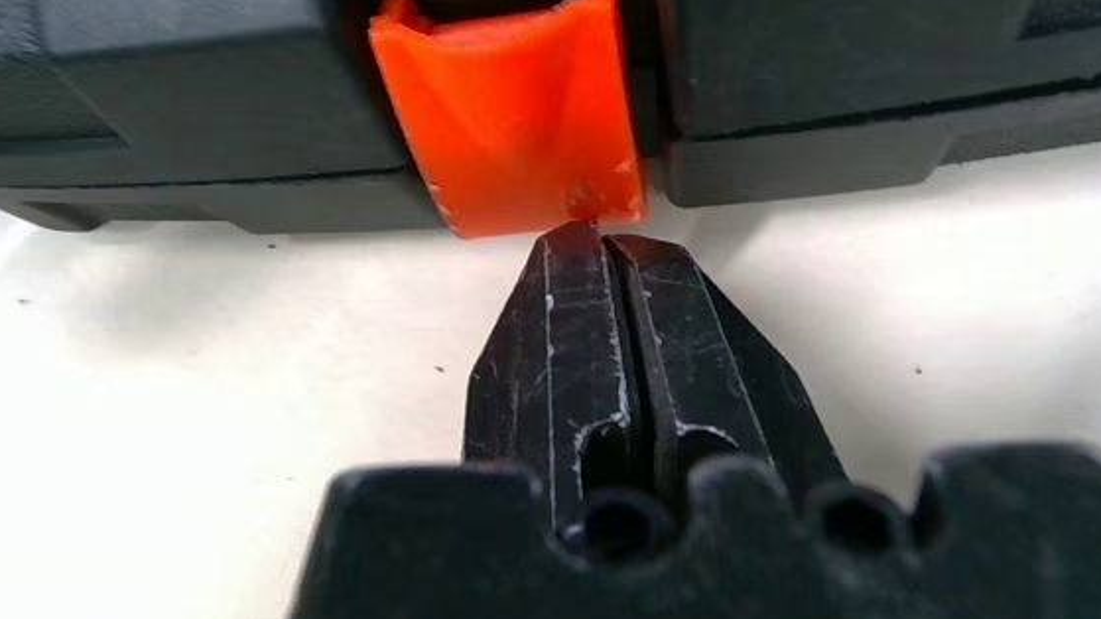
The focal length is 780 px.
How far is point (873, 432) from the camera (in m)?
0.102
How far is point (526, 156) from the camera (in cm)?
9.7
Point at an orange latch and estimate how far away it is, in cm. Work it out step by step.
Position in the image: (511, 119)
Edge pixels: (397, 119), (629, 86)
Span in pixels = √((629 - 397)² + (119 - 86)²) = 234 px
Real span ≈ 2.7 cm
Depth = focal length · real span / span in pixels = 780 · 2.7 / 234 = 9.0 cm
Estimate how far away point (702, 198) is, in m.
0.107
